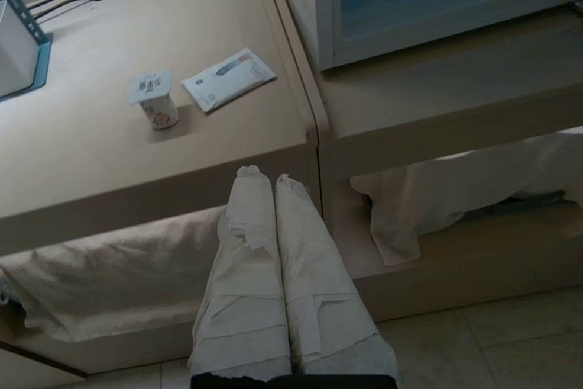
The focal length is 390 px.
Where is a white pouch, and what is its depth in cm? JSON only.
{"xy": [240, 73], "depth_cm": 58.9}
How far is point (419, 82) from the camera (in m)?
0.508
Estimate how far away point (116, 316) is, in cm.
97.2
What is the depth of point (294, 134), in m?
0.504
